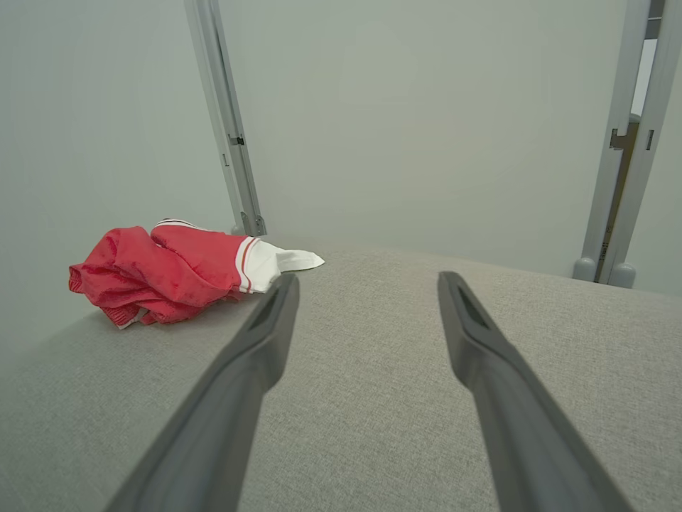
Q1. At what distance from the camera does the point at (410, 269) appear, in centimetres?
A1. 48.1

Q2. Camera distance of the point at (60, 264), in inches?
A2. 29.3

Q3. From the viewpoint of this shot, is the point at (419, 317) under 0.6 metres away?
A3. yes

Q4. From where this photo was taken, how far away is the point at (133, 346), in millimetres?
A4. 399

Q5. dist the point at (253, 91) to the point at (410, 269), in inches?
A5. 32.8

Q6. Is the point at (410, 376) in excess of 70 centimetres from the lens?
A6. no

